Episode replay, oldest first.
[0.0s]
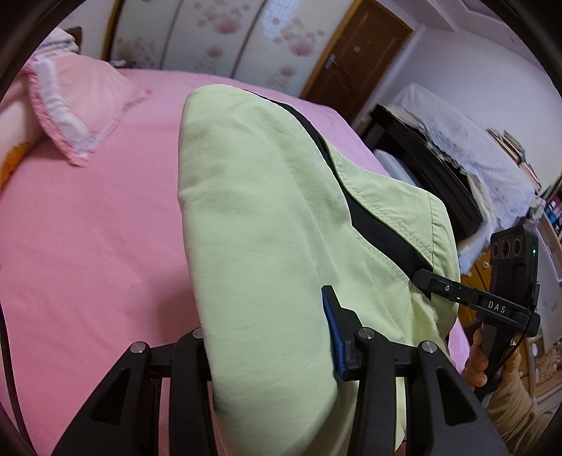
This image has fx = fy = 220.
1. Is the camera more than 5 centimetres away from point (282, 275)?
yep
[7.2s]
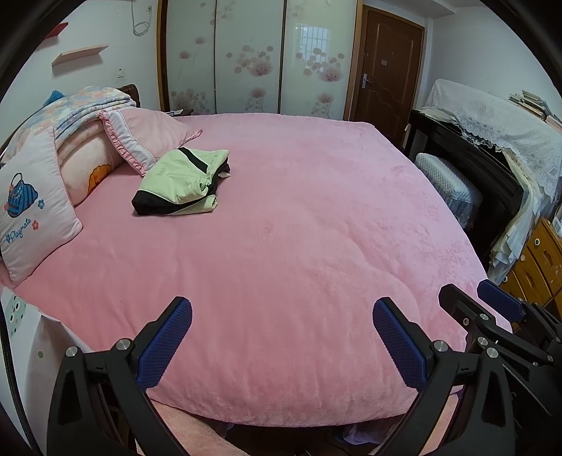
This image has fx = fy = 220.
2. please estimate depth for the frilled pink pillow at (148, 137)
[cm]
76.7 centimetres or so.
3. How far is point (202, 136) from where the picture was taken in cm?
109.8 centimetres or so.
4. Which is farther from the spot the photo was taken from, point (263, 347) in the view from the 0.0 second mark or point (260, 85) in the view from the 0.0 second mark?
Point (260, 85) in the view from the 0.0 second mark, by depth.
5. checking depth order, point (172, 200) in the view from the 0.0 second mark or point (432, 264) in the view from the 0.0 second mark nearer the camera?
Point (432, 264) in the view from the 0.0 second mark is nearer the lens.
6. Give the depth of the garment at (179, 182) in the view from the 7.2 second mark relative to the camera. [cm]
It's roughly 58.8 centimetres from the lens.
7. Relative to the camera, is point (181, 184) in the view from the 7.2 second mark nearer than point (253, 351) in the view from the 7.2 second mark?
nope
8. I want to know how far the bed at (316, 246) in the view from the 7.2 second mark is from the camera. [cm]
That's 49.8 centimetres.
